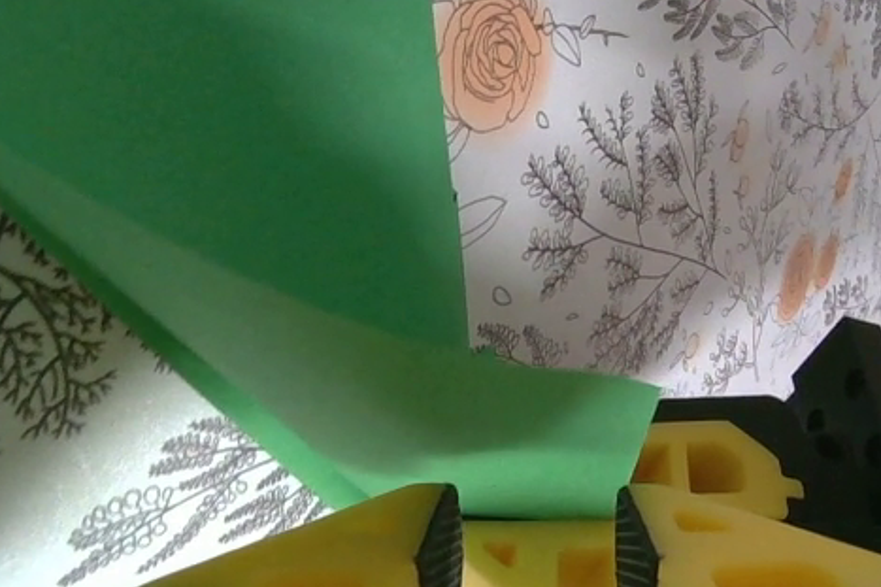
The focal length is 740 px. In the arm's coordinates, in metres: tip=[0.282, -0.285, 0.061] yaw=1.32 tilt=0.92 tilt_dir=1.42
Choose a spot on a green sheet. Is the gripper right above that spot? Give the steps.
Green sheet: at (176, 38)
Where the gripper would land: (369, 428)
Offset right in the picture ≈ -0.013 m
Offset up in the picture ≈ 0.059 m
Picture right, in the arm's axes = (cos(yaw), sin(yaw)) = (cos(1.32), sin(1.32)) = (0.248, 0.969)
Picture up, in the arm's axes = (-sin(yaw), cos(yaw)) = (-0.969, 0.248)
Move = offset right × picture right + offset up × picture up = -0.013 × (0.248, 0.969) + 0.059 × (-0.969, 0.248) = (-0.060, 0.002) m
Goal = tip + move = (0.282, -0.285) + (-0.060, 0.002) = (0.222, -0.283) m
Length of the move = √((-0.060)² + 0.002²) = 0.060 m
Lined up (within 0.02 m)? 0.060 ≥ 0.02, so no
